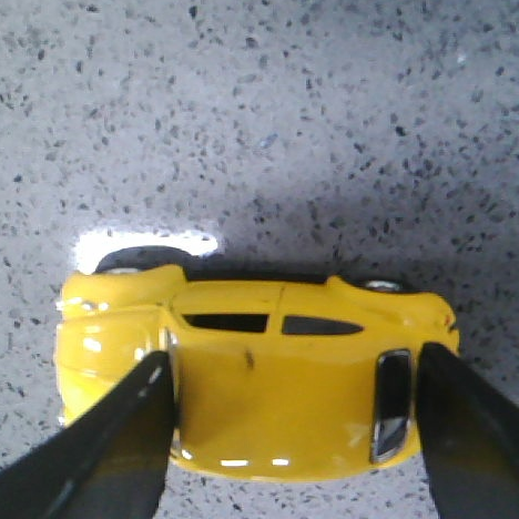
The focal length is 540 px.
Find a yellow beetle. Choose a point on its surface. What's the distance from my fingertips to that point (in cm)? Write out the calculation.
Where the fingertips would meet: at (303, 388), depth ≈ 11.7 cm
Yellow beetle: at (293, 372), depth ≈ 11.2 cm
Ahead = object depth - fingertip depth = 11.2 - 11.7 = -0.5 cm
Right of the fingertips ≈ -0.2 cm
Down from the fingertips ≈ -0.5 cm
Straight-line distance = sqrt(ahead^2 + right^2 + down^2) = sqrt((-0.5)^2 + (-0.2)^2 + (-0.5)^2) = 0.7 cm
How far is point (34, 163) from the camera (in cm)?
14.7
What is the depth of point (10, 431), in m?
0.161
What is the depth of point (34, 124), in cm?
14.5
